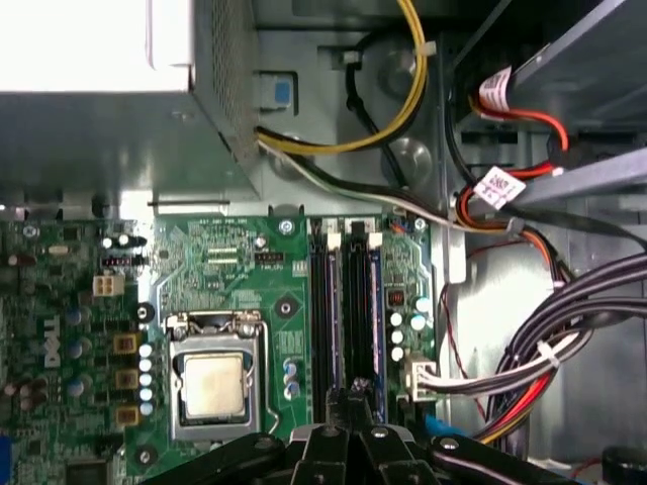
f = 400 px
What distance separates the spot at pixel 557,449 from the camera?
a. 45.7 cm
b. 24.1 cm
b.
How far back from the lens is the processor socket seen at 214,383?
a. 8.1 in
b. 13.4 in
a.
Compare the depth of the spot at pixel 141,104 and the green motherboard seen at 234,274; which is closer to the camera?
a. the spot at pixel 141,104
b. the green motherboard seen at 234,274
a.
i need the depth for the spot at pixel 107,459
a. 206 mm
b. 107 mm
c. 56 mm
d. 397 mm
a.
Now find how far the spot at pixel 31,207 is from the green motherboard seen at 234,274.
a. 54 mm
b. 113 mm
b.
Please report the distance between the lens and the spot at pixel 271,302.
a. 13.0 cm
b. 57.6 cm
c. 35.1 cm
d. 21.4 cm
d.
